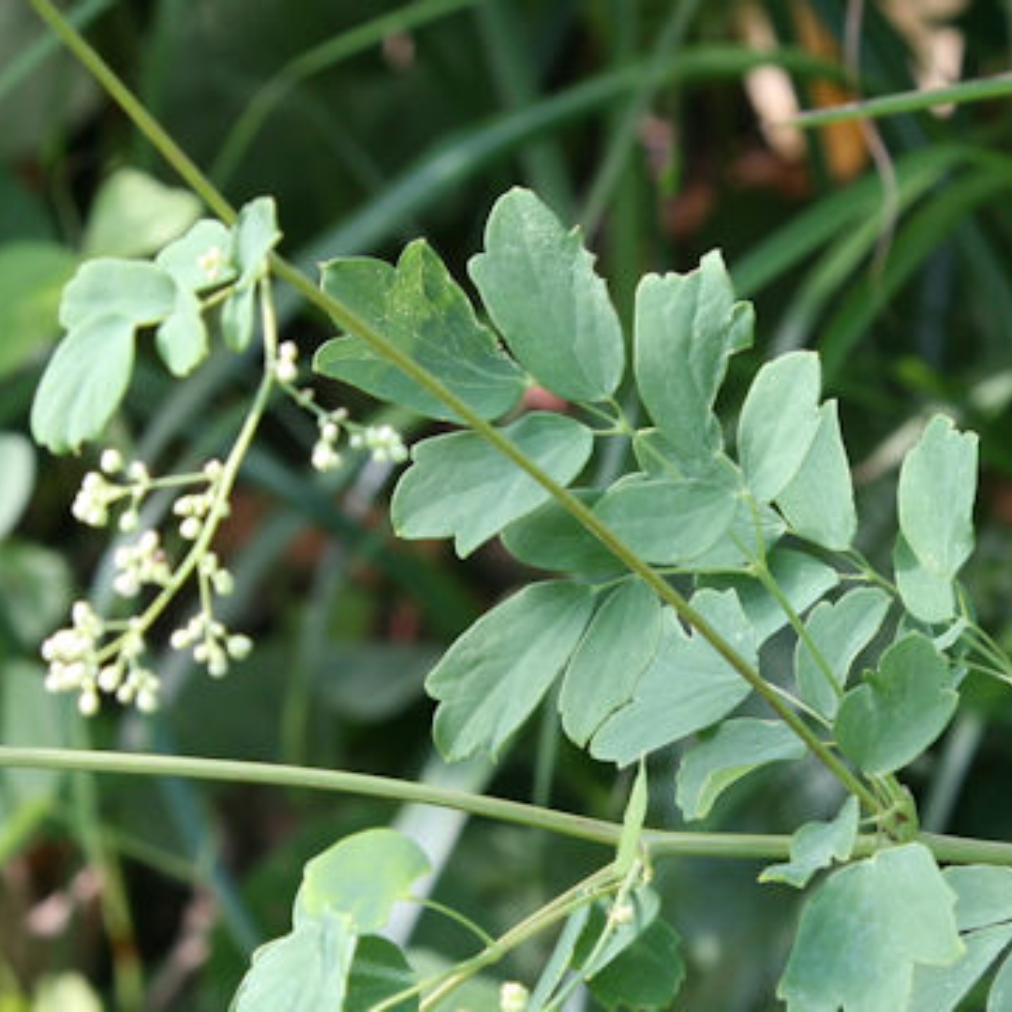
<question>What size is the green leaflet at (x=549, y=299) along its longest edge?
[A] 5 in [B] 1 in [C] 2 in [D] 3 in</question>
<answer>[B]</answer>
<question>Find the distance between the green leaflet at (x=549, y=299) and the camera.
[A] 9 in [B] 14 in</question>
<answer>[B]</answer>
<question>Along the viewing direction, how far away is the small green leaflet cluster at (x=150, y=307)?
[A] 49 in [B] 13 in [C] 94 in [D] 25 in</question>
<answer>[B]</answer>
